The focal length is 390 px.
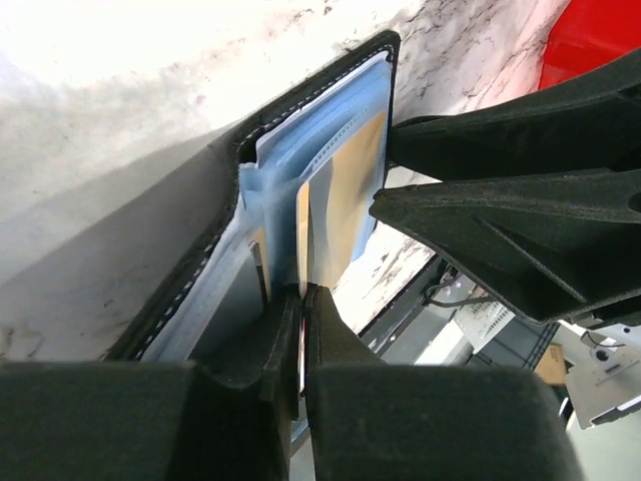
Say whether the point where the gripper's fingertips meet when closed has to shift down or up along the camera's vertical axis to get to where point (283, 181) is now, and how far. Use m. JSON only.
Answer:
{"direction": "up", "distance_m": 0.035}

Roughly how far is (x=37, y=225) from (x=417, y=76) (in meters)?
0.14

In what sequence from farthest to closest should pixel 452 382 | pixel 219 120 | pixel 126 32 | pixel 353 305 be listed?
pixel 353 305 → pixel 219 120 → pixel 126 32 → pixel 452 382

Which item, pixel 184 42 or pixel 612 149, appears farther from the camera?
pixel 612 149

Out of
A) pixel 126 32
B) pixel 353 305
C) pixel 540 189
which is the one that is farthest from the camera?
pixel 353 305

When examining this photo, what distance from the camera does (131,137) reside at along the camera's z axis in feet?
0.25

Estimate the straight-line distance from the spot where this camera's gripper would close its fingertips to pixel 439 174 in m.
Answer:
0.07

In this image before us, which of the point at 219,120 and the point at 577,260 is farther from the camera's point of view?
the point at 577,260

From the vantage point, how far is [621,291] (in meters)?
0.12

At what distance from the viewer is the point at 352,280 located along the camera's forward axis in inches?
9.23

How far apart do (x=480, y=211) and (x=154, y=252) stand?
0.10 meters

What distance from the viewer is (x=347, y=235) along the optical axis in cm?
15.8

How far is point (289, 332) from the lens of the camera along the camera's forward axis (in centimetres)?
9.6

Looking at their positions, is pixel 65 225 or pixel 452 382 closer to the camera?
pixel 452 382

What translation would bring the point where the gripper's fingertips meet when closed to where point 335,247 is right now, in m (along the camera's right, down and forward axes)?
(0.011, -0.018, 0.003)

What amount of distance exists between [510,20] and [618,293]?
0.484ft

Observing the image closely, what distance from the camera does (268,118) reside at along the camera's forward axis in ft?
0.33

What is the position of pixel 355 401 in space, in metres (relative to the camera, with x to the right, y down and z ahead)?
(0.003, 0.013, 0.032)

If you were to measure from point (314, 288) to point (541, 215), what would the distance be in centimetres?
7.6

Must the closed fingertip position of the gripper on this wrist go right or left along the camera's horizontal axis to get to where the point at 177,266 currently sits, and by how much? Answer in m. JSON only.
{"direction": "left", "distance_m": 0.033}

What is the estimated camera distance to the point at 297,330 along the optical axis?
0.321 feet

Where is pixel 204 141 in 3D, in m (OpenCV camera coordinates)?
(-0.028, -0.024, 0.092)

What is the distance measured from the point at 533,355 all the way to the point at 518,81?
2.81 meters

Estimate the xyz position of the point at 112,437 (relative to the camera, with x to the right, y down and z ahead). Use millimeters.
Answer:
(-16, 15, 30)

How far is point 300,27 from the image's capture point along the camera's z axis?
0.10 metres

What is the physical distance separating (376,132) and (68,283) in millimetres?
100

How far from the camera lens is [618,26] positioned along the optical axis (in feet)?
0.80
